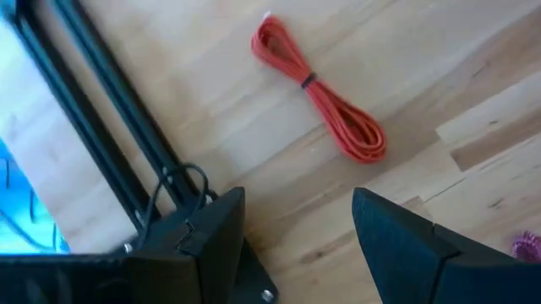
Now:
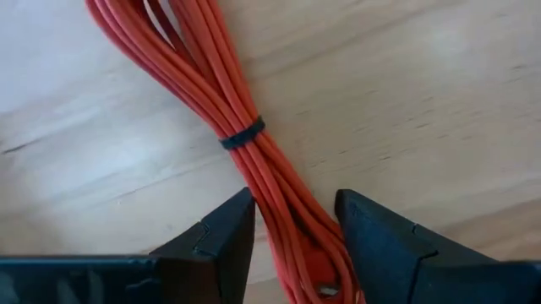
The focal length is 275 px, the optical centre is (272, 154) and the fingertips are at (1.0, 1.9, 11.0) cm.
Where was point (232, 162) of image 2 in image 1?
[308, 96]
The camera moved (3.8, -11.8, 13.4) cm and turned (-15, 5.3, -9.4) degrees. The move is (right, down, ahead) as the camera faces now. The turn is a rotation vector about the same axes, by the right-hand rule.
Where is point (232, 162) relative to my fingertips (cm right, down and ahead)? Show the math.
Same point in image 1: (308, 96)
Lens distortion: small
With the camera's turn undone = (308, 96) rotated by (15, -5.3, 9.4) degrees = (300, 21)
Disparity in y = 21 - 162 = -141 px
Pixels from centre = 21 - 154 = -133 px
Depth = (focal length × move down - pixels from centre × move ahead) / disparity = (275 × (-11.8) - (-133) × 13.4) / (-141) = (-3245 - (-1782.2)) / (-141) = -1462.8 / (-141) = 10.4 cm
Right of the camera = (x - centre x) × depth / focal length = (232 - 272) × 10.4 / 275 = -1.5 cm
Down from the camera = (y - centre y) × depth / focal length = (162 - 154) × 10.4 / 275 = 0.3 cm
Offset = (right, down, depth) - fingertips = (-1.5, 0.3, 10.4) - (1.0, 1.9, 11.0) = (-2.5, -1.6, -0.6) cm
Between the fingers? maybe
